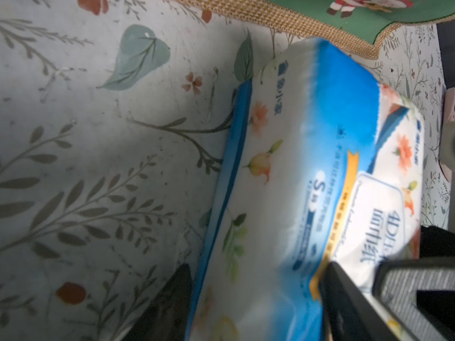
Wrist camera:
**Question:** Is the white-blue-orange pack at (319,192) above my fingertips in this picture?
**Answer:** Yes.

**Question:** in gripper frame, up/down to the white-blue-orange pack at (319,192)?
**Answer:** 3.5cm up.

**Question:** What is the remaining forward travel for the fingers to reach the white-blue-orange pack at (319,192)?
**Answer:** 0.5cm.

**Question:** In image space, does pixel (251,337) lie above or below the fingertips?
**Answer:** Below.

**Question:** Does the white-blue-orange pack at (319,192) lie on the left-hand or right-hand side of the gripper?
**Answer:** Right.

